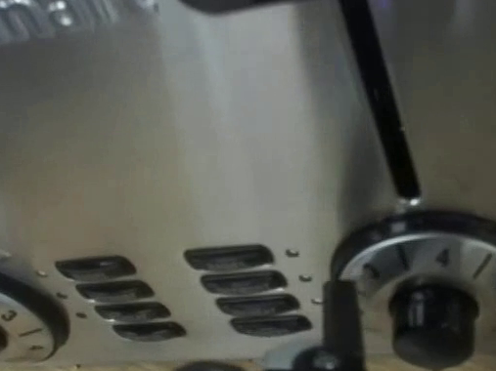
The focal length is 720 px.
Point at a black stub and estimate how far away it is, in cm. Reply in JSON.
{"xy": [435, 333], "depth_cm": 16.0}
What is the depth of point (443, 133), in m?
0.14
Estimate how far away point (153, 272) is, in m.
0.18
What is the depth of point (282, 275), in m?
0.18
